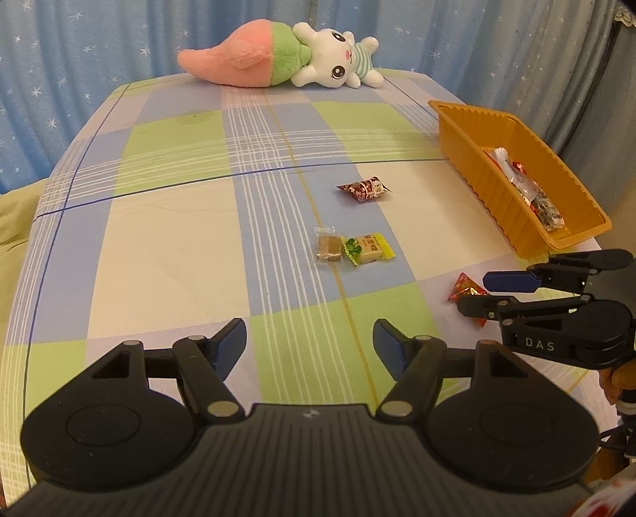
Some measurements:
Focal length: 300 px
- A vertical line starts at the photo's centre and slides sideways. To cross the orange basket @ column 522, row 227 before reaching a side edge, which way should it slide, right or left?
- Right.
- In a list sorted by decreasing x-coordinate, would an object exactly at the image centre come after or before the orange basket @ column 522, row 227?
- After.
